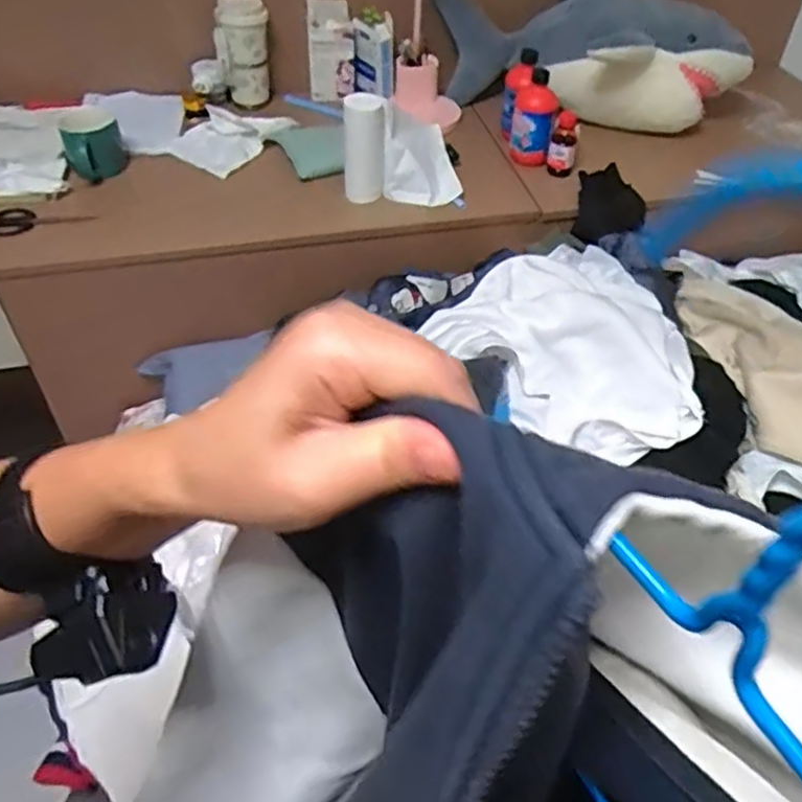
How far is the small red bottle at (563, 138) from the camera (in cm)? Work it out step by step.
Edge pixels: (567, 109), (557, 177)
Physical span ≈ 11.7 cm
Apparent span = √((567 - 557)² + (177 - 109)²) = 69 px
Focal length ≈ 720 px
Distance from the camera = focal length × physical span / apparent span = 720 × 11.7 / 69 = 122.1 cm
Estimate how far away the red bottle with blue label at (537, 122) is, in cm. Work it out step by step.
Edge pixels: (545, 69), (521, 165)
Physical span ≈ 16.9 cm
Apparent span = √((545 - 521)² + (165 - 69)²) = 99 px
Distance from the camera = focal length × physical span / apparent span = 720 × 16.9 / 99 = 122.9 cm
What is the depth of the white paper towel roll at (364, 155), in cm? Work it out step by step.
Edge pixels: (362, 92), (362, 204)
Physical span ≈ 17.4 cm
Apparent span = 204 - 92 = 112 px
Distance from the camera = focal length × physical span / apparent span = 720 × 17.4 / 112 = 111.9 cm
